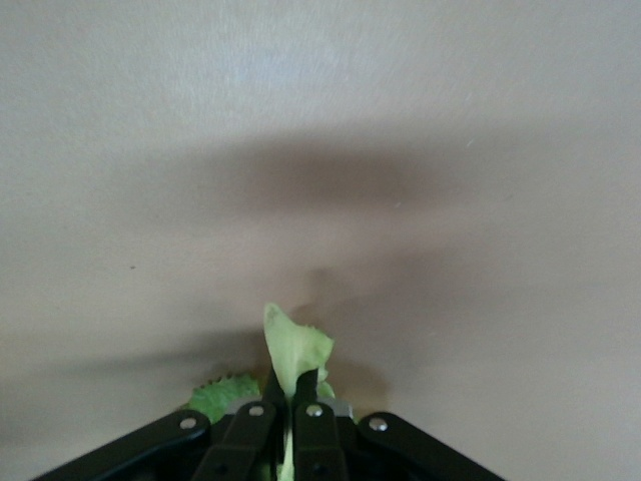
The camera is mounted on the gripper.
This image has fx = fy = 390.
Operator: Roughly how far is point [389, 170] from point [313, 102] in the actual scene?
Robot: ~1.5 inches
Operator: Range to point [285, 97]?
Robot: ~5.7 inches
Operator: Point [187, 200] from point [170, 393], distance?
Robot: ~3.8 inches
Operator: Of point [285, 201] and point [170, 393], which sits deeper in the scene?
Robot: Point [170, 393]
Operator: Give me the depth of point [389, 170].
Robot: ~6.1 inches
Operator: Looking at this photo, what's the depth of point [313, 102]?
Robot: ~5.7 inches
